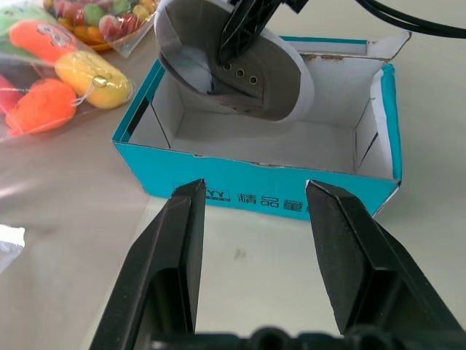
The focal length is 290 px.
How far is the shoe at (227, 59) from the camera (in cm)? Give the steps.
Real span ≈ 15.5 cm
Edge pixels: (156, 12), (308, 112)
Apparent span = √((308 - 156)² + (112 - 12)²) = 182 px
Depth = focal length · real span / apparent span = 290 · 15.5 / 182 = 24.7 cm
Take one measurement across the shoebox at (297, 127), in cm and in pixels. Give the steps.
Real span ≈ 22.0 cm
Edge pixels: (113, 136), (398, 123)
Apparent span = √((398 - 113)² + (136 - 123)²) = 285 px
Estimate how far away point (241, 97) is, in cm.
25.8
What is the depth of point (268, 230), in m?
0.258
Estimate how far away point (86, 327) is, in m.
0.239
